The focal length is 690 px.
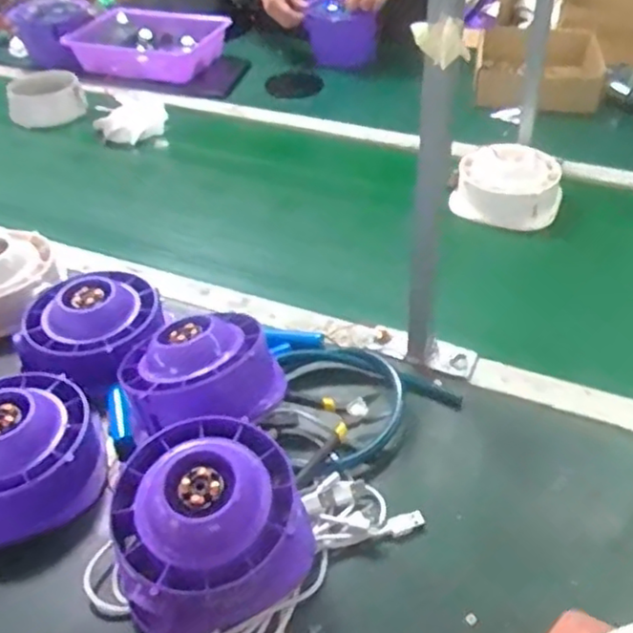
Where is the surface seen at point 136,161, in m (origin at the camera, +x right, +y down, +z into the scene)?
(-0.306, -0.263, 1.151)

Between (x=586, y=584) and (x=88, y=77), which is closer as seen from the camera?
(x=586, y=584)

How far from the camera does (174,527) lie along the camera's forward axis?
0.491 meters

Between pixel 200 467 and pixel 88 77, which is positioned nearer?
pixel 200 467

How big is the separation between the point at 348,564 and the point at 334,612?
37mm

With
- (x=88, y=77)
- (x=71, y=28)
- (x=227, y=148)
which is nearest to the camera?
(x=227, y=148)

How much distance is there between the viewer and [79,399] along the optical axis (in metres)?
0.611

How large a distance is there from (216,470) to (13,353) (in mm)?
334

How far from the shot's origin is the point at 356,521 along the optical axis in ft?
1.817

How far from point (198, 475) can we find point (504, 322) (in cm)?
52.0

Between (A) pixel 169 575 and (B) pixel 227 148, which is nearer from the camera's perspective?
(A) pixel 169 575

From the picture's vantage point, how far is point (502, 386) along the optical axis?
0.663 metres

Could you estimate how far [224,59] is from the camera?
4.530 ft

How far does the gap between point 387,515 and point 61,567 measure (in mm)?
249

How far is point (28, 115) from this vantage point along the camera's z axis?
1.227 metres

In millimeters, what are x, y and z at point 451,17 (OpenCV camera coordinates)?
(94, -209, 463)

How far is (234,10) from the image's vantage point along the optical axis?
148.8 centimetres

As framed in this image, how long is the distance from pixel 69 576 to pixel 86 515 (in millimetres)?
63

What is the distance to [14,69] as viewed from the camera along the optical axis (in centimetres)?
152.8

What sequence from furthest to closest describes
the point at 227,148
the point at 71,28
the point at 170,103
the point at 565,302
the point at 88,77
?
1. the point at 71,28
2. the point at 88,77
3. the point at 170,103
4. the point at 227,148
5. the point at 565,302

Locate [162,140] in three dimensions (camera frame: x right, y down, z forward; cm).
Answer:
(-26.5, -30.3, 116.5)

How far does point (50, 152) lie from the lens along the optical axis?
1236 millimetres

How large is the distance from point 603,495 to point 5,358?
0.584 m
